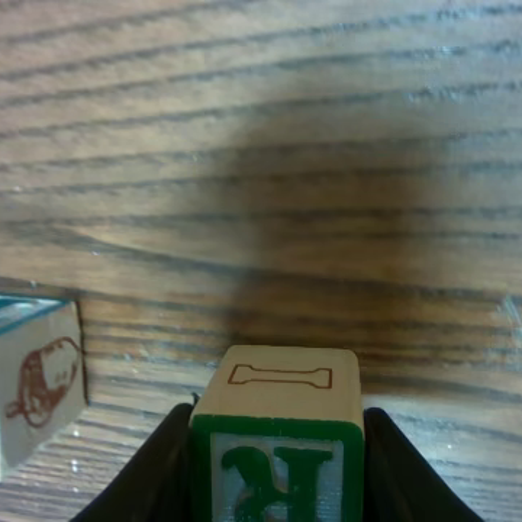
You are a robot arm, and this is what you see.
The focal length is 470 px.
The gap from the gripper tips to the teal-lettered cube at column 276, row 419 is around 0.02 m.
